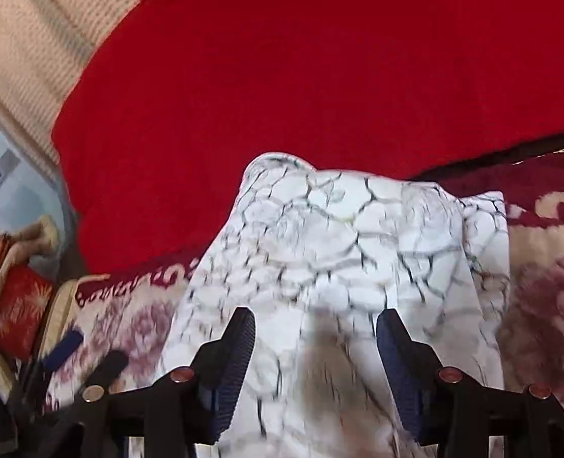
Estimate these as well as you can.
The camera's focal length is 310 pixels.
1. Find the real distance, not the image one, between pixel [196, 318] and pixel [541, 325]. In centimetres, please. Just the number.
23.8
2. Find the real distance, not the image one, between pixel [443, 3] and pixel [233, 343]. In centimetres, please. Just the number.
38.6
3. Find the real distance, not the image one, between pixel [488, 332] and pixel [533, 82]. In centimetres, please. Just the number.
27.3
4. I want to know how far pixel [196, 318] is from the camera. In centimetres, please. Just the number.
20.8
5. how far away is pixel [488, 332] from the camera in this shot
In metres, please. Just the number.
0.145
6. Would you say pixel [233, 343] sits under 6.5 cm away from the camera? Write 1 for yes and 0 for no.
0
